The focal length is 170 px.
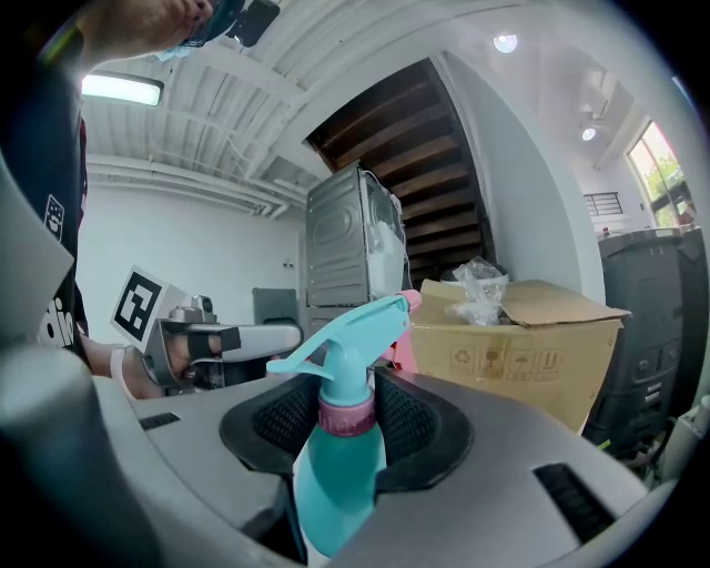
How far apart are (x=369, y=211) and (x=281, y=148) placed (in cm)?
124.5

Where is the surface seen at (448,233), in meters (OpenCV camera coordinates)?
(1.174, -0.616, 1.864)

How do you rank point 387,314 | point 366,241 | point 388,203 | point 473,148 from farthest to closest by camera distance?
point 473,148
point 388,203
point 366,241
point 387,314

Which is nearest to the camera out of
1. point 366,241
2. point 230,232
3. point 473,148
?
point 366,241

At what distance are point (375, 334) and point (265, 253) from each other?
100.41 inches

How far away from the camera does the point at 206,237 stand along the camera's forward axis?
1665 millimetres

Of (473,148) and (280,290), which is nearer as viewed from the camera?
(473,148)

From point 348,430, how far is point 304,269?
9.185ft

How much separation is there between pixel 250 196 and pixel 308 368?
246.8 cm

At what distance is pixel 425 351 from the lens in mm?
367

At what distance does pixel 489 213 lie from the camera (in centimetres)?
155.9

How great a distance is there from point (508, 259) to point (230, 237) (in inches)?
123.22

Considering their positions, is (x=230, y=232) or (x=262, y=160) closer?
(x=262, y=160)

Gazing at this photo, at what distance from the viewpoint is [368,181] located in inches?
35.64

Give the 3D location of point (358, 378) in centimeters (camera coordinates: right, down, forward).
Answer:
(0.3, 5.3, 8.6)

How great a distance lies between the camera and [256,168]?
142.0 cm

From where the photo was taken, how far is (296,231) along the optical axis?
266.4 cm

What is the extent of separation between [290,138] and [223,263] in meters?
1.639

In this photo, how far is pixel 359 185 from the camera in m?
0.853

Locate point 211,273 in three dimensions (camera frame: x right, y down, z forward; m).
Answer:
(-1.744, -0.121, 1.690)

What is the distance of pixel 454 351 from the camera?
0.319 m

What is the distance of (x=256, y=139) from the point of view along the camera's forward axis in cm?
119.8

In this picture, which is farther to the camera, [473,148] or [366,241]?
[473,148]
